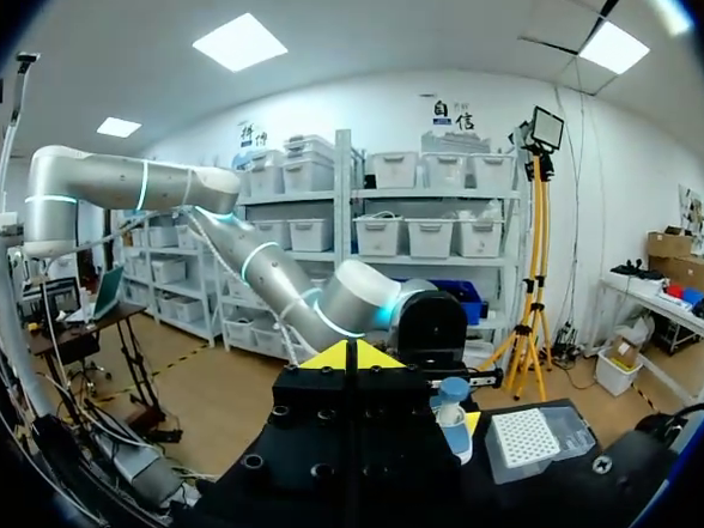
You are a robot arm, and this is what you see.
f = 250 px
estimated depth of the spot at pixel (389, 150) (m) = 2.0
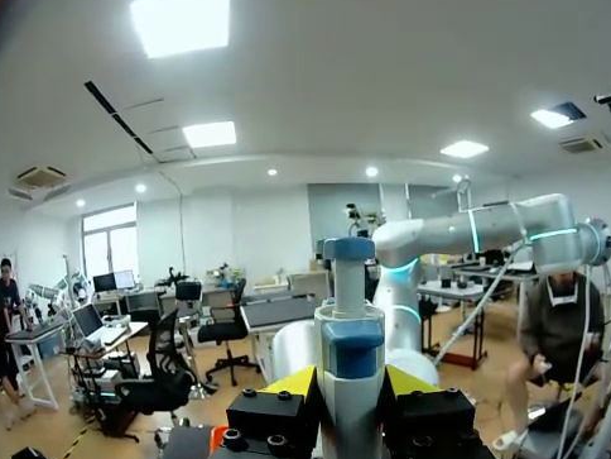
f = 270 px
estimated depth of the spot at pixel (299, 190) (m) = 5.6
